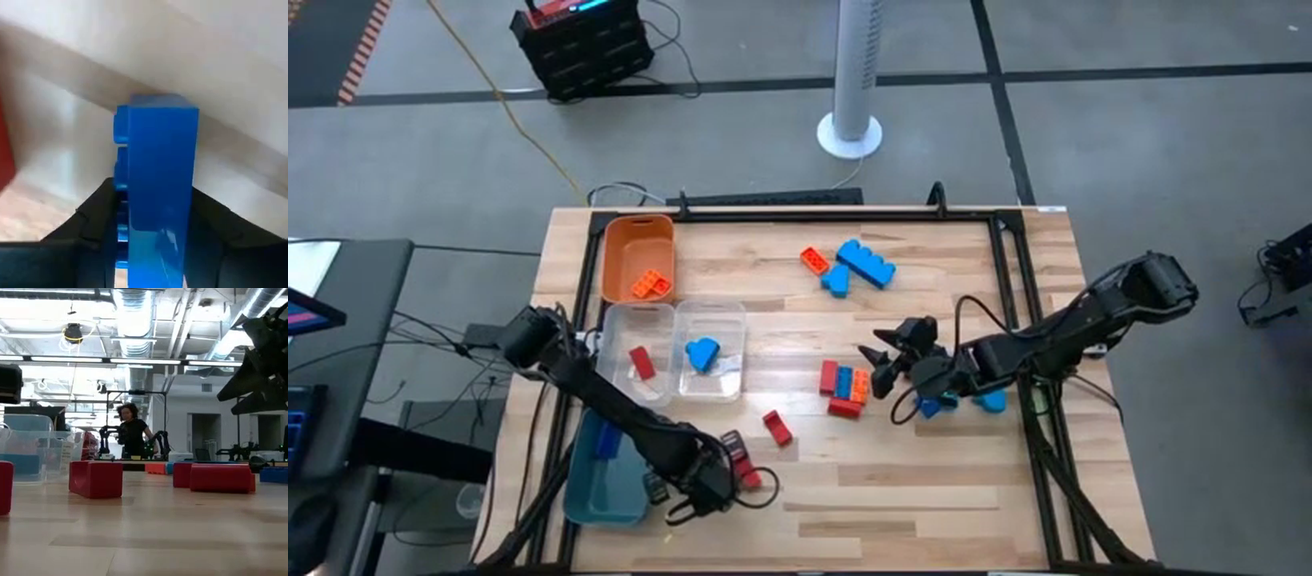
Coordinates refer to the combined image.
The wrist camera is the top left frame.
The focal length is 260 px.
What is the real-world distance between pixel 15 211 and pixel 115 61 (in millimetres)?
80

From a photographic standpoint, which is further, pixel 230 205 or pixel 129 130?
pixel 230 205

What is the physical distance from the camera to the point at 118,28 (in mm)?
94

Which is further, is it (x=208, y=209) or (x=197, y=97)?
(x=197, y=97)

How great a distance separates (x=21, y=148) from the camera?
0.340 feet

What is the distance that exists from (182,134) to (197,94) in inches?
1.42

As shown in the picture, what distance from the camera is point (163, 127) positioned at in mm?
74

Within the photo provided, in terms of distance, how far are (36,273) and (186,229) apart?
5.5 centimetres

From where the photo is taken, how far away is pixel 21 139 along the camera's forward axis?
0.336 feet

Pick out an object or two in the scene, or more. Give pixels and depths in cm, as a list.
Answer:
- blue block [157,184]: 7.8 cm

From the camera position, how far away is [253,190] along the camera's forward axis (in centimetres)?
12.1

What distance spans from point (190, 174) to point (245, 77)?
0.168 feet

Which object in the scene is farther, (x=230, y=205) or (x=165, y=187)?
(x=230, y=205)

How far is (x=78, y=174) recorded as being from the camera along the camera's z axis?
4.32 inches

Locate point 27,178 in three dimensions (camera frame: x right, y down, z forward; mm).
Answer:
(-51, 15, 108)

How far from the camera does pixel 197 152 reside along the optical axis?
0.113 metres

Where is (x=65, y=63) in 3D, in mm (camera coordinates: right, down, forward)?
(-30, -30, 95)

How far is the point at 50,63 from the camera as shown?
95 millimetres
